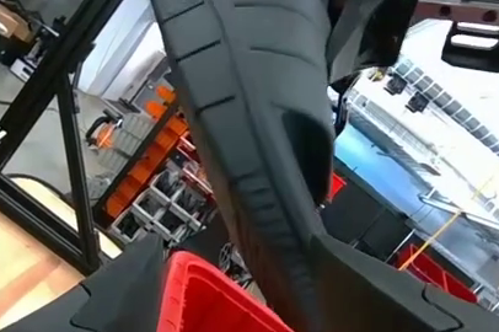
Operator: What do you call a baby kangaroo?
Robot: A joey
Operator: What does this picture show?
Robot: A tilted close-up of a large dark ridged object between black gripper fingers, with a red bin and a cluttered workshop behind it.
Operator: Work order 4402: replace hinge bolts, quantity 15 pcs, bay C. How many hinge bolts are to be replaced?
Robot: The work order calls for 15 hinge bolts.
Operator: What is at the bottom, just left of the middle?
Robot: A red plastic bin
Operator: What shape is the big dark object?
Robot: Long and curved, with ridges
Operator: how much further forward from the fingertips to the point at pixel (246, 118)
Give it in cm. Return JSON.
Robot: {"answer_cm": 2.1}
